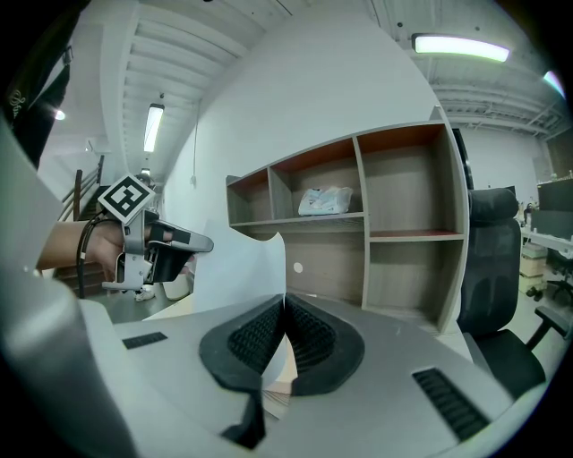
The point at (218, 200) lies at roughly 40.0 inches from the camera.
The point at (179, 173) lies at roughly 70.4 inches from the camera.
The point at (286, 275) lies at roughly 25.7 inches from the camera.
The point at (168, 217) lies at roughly 108.4 inches from the camera.
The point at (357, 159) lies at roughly 11.9 inches from the camera.
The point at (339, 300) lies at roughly 19.2 inches from the camera.
